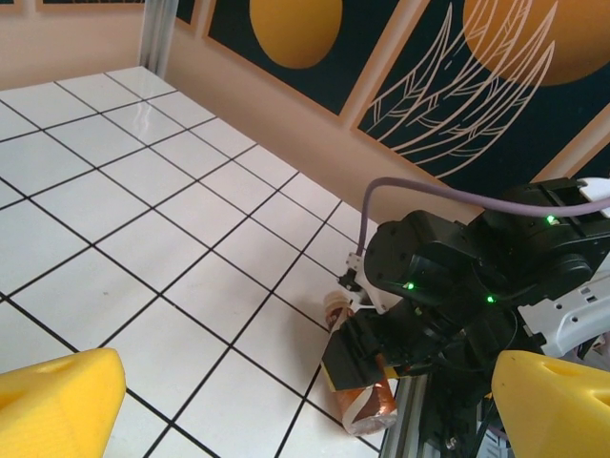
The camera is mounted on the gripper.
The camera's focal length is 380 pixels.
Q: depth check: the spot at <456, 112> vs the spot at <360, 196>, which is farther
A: the spot at <360, 196>
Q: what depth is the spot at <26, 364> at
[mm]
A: roughly 327 mm
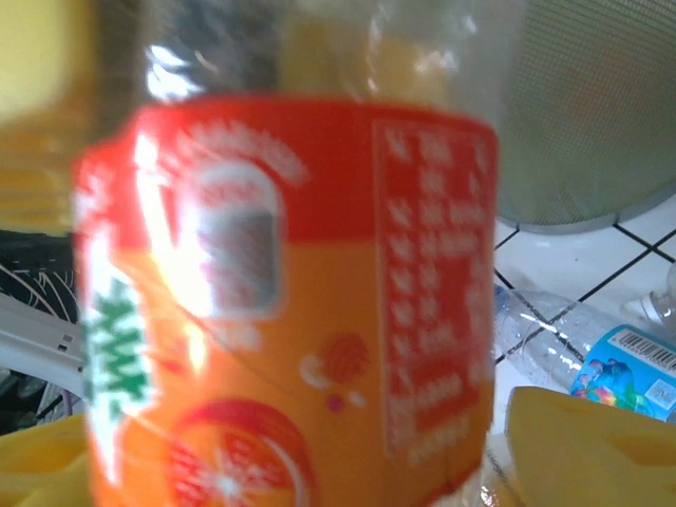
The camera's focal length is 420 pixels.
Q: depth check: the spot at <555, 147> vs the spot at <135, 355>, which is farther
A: the spot at <555, 147>
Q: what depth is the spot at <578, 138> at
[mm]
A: roughly 295 mm
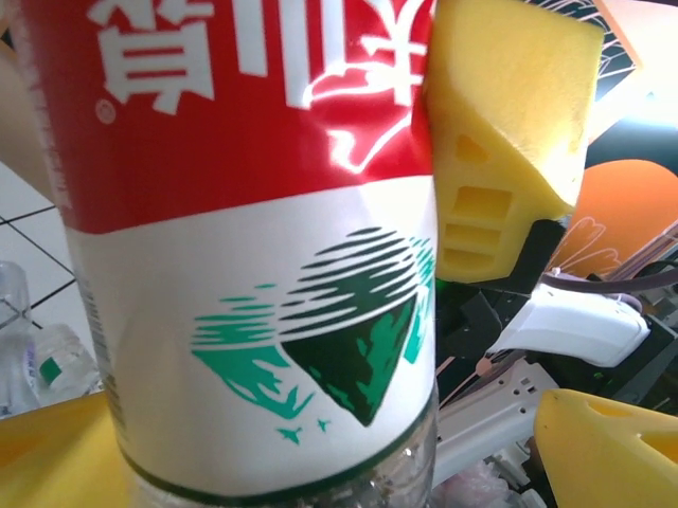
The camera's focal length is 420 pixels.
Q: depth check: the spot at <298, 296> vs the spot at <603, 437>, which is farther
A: the spot at <603, 437>
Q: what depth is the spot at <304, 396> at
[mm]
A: roughly 53 mm
